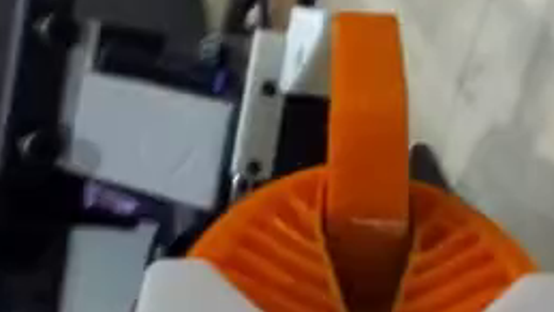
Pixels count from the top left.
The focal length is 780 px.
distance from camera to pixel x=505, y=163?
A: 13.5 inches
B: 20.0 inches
B: 20.0 inches
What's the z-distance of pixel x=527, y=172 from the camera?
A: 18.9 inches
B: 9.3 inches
A: 18.9 inches
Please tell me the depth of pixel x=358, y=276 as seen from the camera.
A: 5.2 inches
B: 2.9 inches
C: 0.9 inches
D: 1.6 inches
A: 5.2 inches
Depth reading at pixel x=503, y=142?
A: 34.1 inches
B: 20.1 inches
B: 20.1 inches
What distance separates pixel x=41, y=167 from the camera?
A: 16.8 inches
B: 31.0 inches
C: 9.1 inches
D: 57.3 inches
A: 16.8 inches
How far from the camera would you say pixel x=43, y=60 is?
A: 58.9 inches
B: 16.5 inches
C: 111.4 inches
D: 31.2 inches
B: 16.5 inches
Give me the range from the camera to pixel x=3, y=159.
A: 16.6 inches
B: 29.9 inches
A: 16.6 inches
